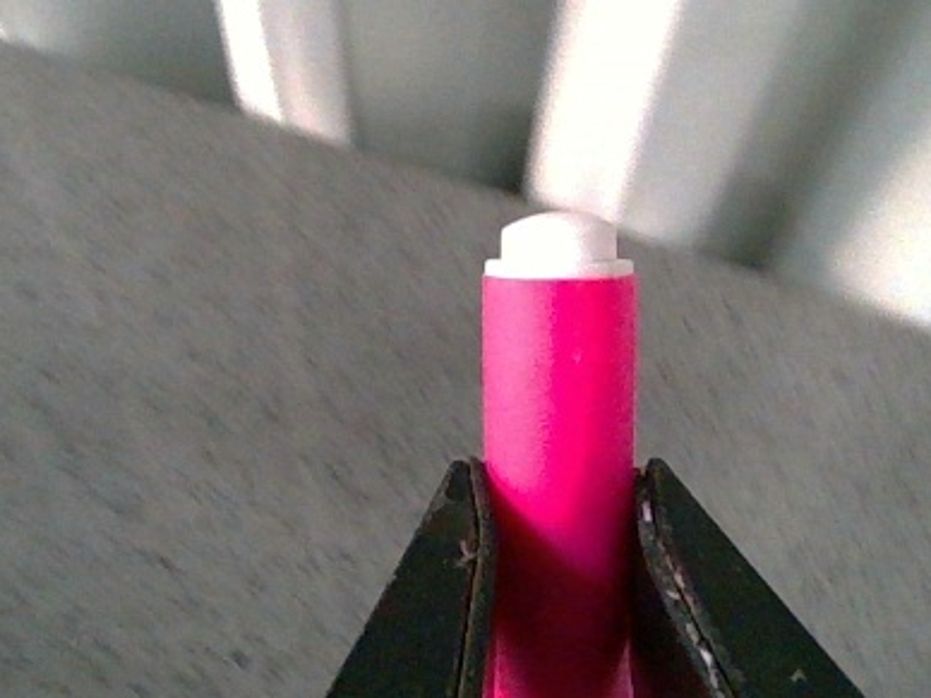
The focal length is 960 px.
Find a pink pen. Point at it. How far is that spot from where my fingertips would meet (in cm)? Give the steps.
Where the fingertips would meet: at (527, 494), depth ≈ 10.0 cm
Pink pen: at (560, 298), depth ≈ 8.8 cm
Forward = object depth - fingertip depth = 8.8 - 10.0 = -1.2 cm
Right of the fingertips ≈ 0.2 cm
Down from the fingertips ≈ -2.1 cm
Distance = √(forward² + right² + down²) = √((-1.2)² + 0.2² + (-2.1)²) = 2.4 cm
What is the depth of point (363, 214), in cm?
34.4
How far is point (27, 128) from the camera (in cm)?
36.1
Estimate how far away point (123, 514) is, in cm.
27.7
